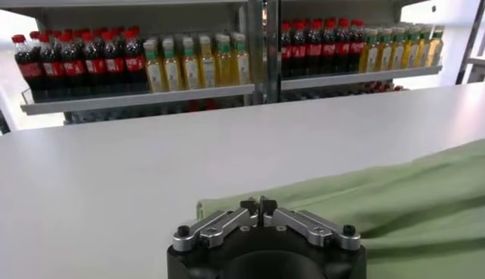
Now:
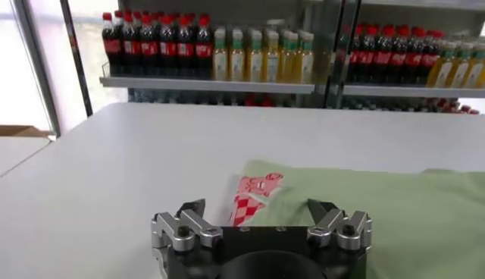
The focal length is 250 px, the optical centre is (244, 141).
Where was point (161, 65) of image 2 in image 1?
[91, 84]
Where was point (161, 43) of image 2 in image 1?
[87, 61]
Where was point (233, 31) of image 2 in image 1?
[164, 40]
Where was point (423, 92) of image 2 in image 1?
[359, 78]
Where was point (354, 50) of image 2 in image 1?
[286, 46]
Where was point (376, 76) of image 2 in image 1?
[312, 68]
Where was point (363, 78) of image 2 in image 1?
[300, 71]
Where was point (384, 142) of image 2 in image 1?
[298, 131]
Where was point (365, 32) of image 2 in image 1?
[295, 27]
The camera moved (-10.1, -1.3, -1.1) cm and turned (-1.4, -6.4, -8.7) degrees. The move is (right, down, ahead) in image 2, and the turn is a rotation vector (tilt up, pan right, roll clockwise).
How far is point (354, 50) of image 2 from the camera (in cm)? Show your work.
Same point in image 1: (286, 46)
Lens distortion: small
Corrected for the turn = (286, 46) rotated by (1.4, 6.4, 8.7) degrees = (331, 46)
Disparity in x = 331 - 354 = -23 px
Pixels from centre = 331 - 244 = 87 px
Depth = (focal length * move right - pixels from centre * move ahead) / disparity = (250 * (-10.1) - 87 * (-1.1)) / (-23) = (-2525 - (-95.7)) / (-23) = -2429.3 / (-23) = 105.6 cm
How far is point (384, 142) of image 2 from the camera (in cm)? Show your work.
Same point in image 1: (298, 131)
Lens distortion: small
Corrected for the turn = (298, 131) rotated by (1.4, 6.4, 8.7) degrees = (329, 135)
Disparity in x = 329 - 384 = -55 px
Pixels from centre = 329 - 244 = 85 px
Depth = (focal length * move right - pixels from centre * move ahead) / disparity = (250 * (-10.1) - 85 * (-1.1)) / (-55) = (-2525 - (-93.5)) / (-55) = -2431.5 / (-55) = 44.2 cm
